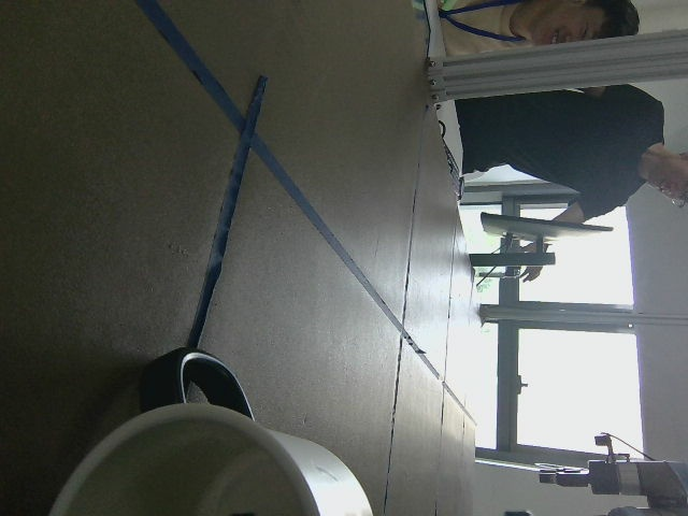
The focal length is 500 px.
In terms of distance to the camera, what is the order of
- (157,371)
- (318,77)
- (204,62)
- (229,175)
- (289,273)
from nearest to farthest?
(157,371) → (204,62) → (229,175) → (289,273) → (318,77)

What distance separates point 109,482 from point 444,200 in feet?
2.812

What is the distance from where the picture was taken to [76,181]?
16.8 cm

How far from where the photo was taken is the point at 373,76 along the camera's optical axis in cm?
49.6

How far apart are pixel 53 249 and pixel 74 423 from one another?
0.059 meters

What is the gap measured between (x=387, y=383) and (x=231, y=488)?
0.373 m

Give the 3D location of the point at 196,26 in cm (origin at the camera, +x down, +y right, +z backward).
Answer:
(-10.7, -6.8, -22.8)

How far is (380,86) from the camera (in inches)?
20.35

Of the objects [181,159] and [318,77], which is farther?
[318,77]

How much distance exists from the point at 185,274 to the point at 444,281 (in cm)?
78.7

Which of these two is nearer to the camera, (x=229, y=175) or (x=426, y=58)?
(x=229, y=175)

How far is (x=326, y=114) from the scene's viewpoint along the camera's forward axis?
379 mm

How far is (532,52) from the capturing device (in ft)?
2.240

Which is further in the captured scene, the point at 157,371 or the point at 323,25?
the point at 323,25

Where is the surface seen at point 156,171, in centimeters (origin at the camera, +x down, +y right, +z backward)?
(-3.7, -7.7, -20.4)

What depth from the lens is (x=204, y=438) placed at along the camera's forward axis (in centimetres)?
17.5

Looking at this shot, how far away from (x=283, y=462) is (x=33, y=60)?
0.471 feet

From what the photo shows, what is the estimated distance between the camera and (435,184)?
85.7cm

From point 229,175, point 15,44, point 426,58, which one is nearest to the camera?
point 15,44

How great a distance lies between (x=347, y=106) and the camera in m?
0.424

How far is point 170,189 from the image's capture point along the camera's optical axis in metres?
0.212

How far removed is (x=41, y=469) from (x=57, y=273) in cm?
6.1

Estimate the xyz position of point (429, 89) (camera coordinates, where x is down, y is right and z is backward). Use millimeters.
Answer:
(-265, 131, -773)
